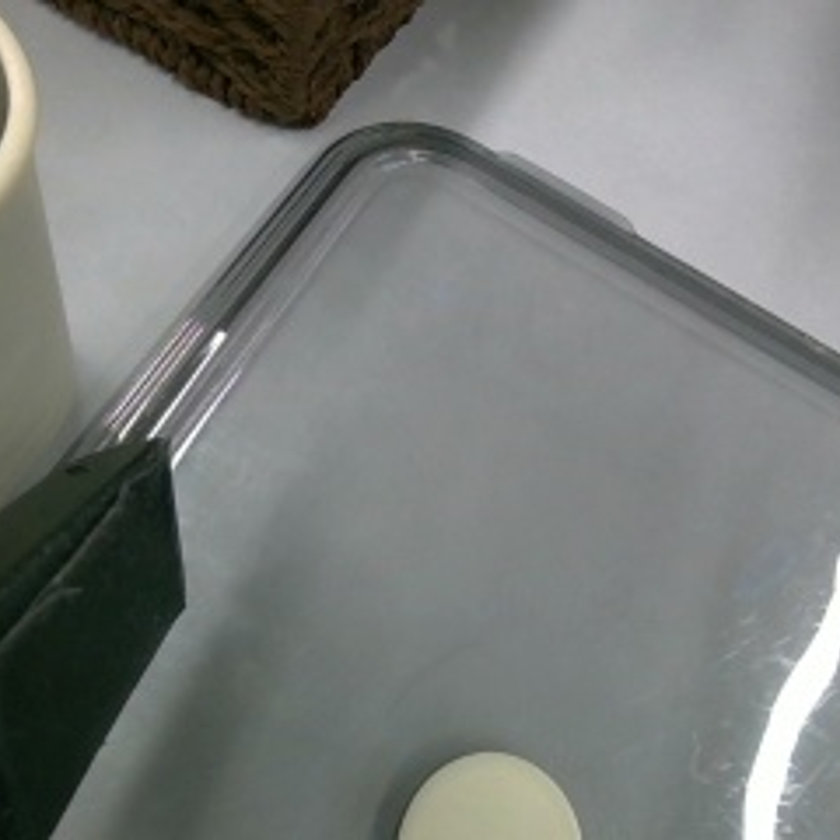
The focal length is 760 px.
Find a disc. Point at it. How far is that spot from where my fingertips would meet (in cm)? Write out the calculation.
Where the fingertips would meet: at (516, 470), depth ≈ 11.4 cm
Disc: at (488, 803), depth ≈ 13.8 cm
Ahead = object depth - fingertip depth = 13.8 - 11.4 = 2.4 cm
Right of the fingertips ≈ -0.3 cm
Down from the fingertips ≈ 6.2 cm
Distance = √(ahead² + right² + down²) = √(2.4² + (-0.3)² + 6.2²) = 6.7 cm
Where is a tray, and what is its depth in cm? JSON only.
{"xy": [547, 351], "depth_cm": 18.6}
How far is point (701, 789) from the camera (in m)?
0.155
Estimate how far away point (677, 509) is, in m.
0.179
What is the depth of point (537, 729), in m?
0.150
